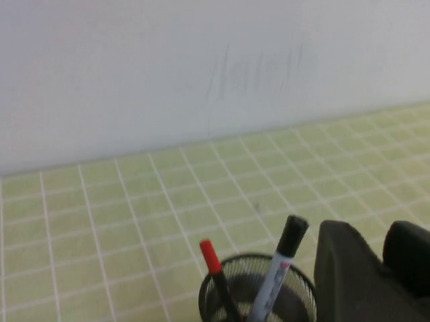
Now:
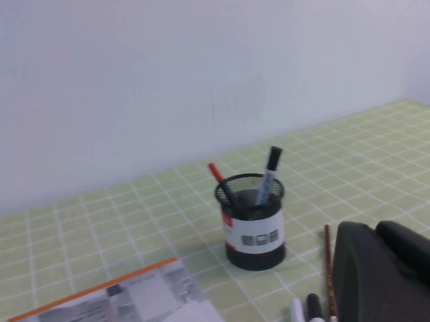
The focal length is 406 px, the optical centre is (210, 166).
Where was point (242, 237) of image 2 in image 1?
out of view
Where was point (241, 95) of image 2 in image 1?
[261, 60]
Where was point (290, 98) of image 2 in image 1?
[327, 72]
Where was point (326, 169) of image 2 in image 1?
[364, 201]
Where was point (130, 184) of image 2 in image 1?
[79, 172]
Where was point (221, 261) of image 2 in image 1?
out of view
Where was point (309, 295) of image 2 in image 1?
out of view
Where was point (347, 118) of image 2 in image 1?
[394, 108]
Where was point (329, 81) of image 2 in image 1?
[385, 54]
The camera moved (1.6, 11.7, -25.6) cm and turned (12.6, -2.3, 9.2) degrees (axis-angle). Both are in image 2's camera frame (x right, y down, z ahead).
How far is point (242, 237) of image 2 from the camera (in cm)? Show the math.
Same point in image 1: out of view, so can't triangulate
Estimated depth ≈ 50.9 cm
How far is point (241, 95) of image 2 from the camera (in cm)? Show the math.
Same point in image 1: (261, 60)
Lens distortion: small
With the camera's turn undone = (261, 60) rotated by (-12.6, 2.3, -9.2) degrees = (266, 143)
Disparity in y = 143 - 95 = 48 px
Pixels from centre = 143 - 166 = -23 px
Depth = (focal length × move down - pixels from centre × move ahead) / disparity = (406 × 11.7 - (-23) × (-25.6)) / 48 = (4750.2 - 588.8) / 48 = 4161.4 / 48 = 86.7 cm
